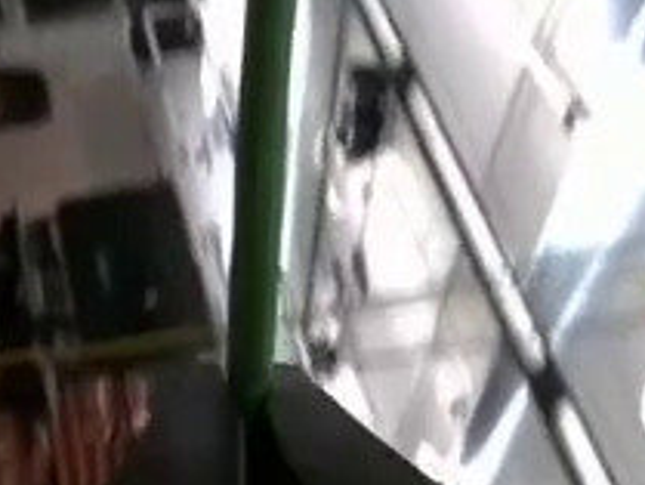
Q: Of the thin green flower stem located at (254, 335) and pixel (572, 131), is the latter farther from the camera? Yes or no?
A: yes
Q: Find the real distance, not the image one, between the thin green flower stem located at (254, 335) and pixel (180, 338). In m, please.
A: 2.77 meters
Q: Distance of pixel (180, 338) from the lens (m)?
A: 2.83 meters
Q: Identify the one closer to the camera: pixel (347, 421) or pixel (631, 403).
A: pixel (347, 421)
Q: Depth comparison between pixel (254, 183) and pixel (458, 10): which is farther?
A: pixel (458, 10)
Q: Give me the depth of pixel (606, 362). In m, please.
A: 3.70 meters
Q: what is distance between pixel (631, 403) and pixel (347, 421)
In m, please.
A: 3.69 meters
